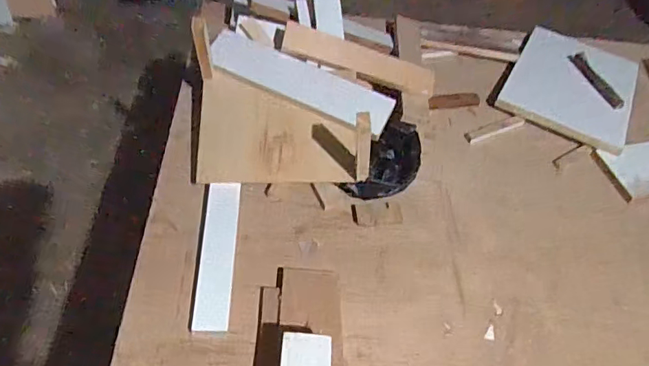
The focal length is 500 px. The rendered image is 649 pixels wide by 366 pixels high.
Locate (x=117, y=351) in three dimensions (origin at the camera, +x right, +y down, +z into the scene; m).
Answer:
(-0.262, 0.214, 0.635)

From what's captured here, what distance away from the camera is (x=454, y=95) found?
96.6 centimetres

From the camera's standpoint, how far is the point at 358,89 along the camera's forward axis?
850 mm

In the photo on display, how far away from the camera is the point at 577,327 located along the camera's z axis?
0.71 meters

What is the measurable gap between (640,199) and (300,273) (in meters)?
0.62

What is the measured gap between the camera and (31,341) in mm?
559

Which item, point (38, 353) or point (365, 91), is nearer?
point (38, 353)

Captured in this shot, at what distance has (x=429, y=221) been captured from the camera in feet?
2.65

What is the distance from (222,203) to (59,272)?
238 millimetres

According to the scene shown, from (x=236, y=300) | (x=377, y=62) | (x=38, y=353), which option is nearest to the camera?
(x=38, y=353)

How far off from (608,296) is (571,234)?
121 mm

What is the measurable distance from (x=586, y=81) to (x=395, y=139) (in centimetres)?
47.3

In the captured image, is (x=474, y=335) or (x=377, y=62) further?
(x=377, y=62)

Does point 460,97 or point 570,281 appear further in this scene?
point 460,97

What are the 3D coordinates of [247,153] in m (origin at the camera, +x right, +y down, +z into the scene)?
(-0.124, -0.048, 0.805)

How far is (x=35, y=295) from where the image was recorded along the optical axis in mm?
575

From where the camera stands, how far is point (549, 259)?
0.81 meters

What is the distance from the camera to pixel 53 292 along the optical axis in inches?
23.50

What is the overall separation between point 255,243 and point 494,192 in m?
0.43

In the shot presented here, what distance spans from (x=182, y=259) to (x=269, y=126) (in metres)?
0.25

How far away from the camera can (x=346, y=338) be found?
66.1 cm

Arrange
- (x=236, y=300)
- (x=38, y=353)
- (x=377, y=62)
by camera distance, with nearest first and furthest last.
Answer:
(x=38, y=353), (x=236, y=300), (x=377, y=62)

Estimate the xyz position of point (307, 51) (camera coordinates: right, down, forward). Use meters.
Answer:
(-0.029, -0.229, 0.871)
